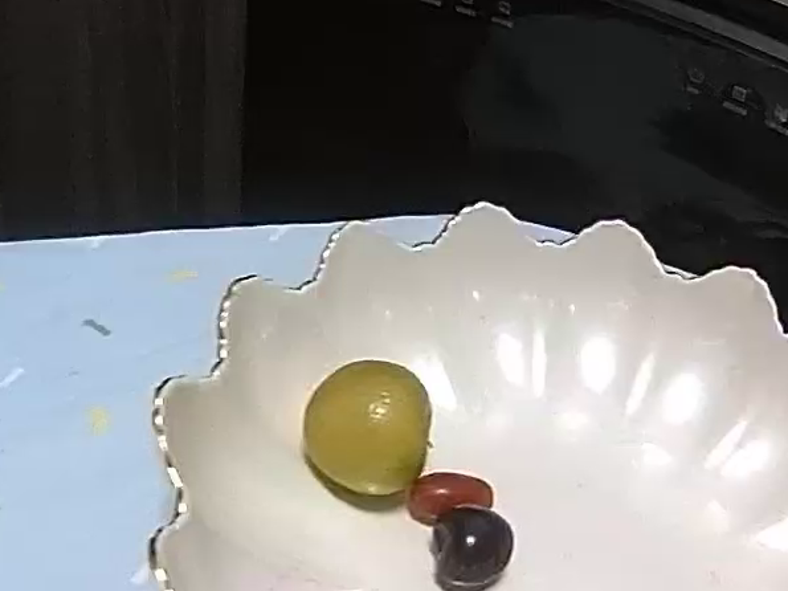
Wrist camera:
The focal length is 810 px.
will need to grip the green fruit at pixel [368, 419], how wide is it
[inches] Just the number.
1.7
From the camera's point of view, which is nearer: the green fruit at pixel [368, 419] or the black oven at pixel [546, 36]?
green fruit
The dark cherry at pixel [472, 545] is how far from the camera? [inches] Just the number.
10.2
